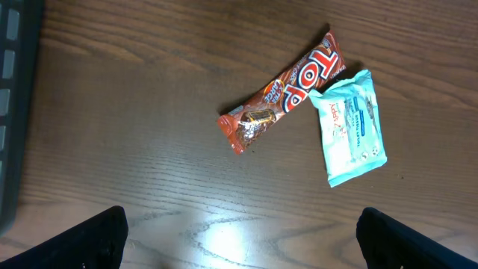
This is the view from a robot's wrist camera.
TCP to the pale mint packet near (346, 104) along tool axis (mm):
195
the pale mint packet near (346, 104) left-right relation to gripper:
right
